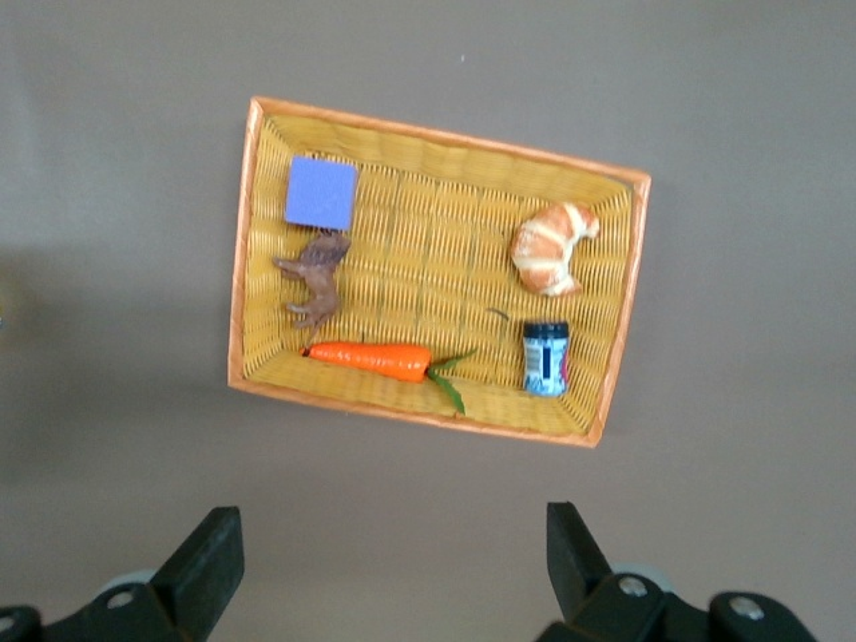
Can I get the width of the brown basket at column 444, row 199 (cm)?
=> approx. 39.6 cm
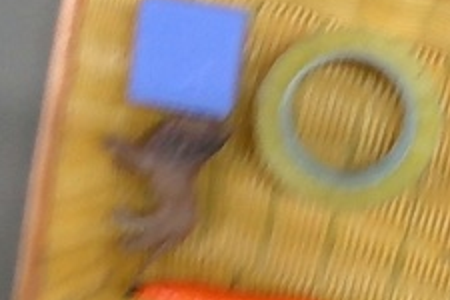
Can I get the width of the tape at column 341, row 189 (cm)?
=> approx. 11.9 cm
